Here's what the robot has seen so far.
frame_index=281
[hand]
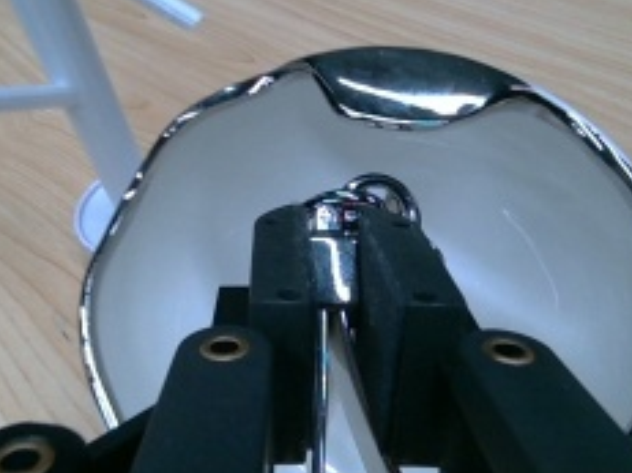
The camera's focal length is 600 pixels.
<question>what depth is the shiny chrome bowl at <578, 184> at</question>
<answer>5.4 inches</answer>
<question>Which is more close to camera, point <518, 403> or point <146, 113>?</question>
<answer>Point <518, 403></answer>
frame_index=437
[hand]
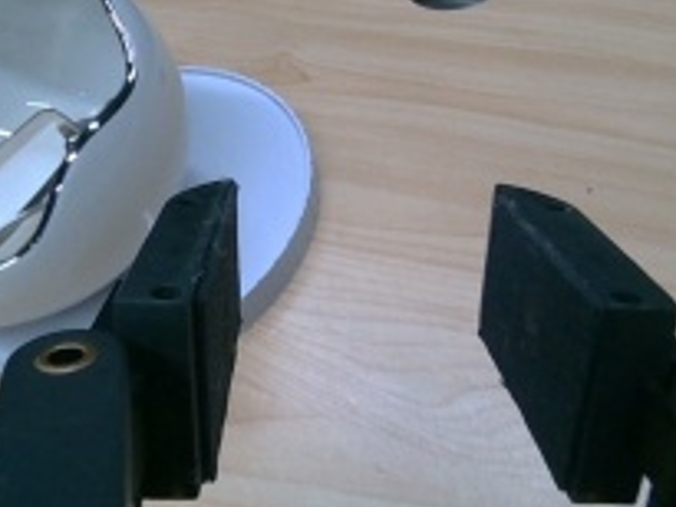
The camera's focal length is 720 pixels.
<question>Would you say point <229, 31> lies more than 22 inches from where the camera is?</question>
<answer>No</answer>
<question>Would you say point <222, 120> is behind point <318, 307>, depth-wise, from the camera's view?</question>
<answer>Yes</answer>
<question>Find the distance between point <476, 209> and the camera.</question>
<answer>11.0 inches</answer>
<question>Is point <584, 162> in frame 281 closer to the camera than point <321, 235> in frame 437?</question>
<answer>Yes</answer>
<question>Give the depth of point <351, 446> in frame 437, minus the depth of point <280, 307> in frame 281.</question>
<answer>6.0 inches</answer>
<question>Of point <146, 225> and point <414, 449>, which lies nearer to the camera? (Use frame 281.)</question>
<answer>Point <414, 449></answer>
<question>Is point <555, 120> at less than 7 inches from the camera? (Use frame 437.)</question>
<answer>No</answer>
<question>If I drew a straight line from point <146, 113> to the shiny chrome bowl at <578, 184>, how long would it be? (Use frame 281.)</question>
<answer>9.7 inches</answer>
